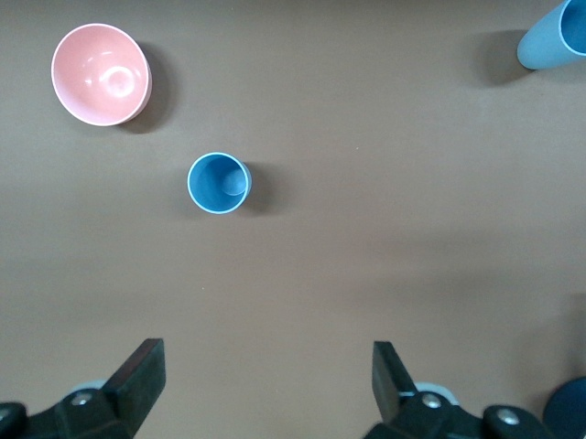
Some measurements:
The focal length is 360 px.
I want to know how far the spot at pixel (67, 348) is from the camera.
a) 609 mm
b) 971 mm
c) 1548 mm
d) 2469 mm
a
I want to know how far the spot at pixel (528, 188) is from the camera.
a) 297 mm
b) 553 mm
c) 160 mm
b
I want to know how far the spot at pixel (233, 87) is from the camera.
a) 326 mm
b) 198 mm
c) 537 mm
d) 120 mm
c
